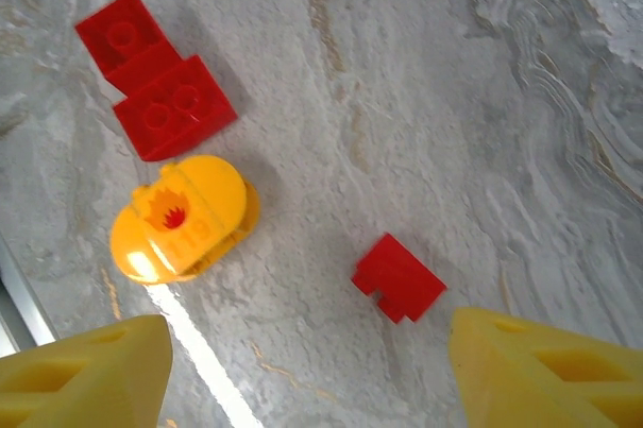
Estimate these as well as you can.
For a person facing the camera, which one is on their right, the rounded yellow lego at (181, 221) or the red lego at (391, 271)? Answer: the rounded yellow lego
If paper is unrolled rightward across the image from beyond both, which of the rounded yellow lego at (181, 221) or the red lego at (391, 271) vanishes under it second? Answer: the red lego
